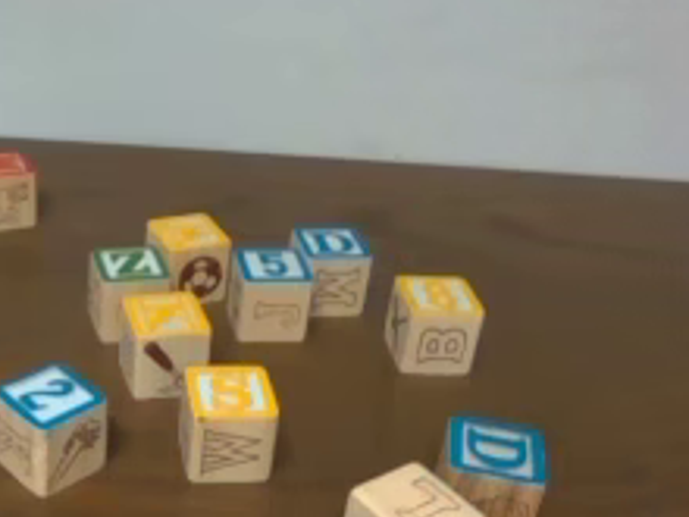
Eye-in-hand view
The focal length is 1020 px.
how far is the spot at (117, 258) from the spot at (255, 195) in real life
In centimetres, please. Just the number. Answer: 16.2
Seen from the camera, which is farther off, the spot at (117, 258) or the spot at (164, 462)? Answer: spot at (117, 258)
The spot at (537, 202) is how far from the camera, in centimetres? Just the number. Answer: 61.4
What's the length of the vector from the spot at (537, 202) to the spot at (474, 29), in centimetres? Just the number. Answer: 10.3
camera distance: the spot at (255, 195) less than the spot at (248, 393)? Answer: no
